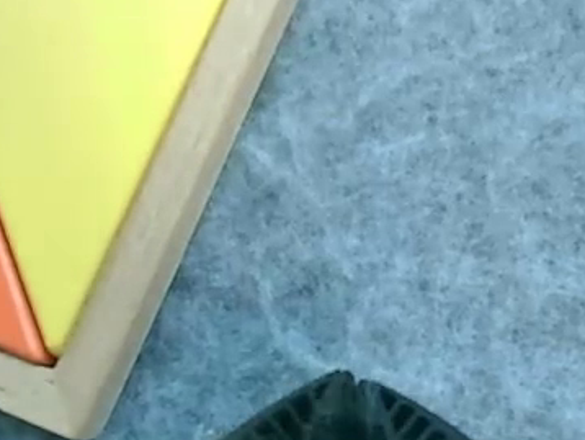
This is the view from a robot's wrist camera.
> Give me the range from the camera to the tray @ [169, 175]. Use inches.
Estimated at 5.4 inches.
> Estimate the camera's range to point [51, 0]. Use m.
Maybe 0.147 meters.
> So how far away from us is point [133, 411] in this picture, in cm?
The camera is 14.0 centimeters from point [133, 411].
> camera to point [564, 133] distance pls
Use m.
Somewhere near 0.138 meters.
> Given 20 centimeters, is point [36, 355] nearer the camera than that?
Yes
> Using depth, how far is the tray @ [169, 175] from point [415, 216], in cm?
About 4.6 centimeters, straight-line.
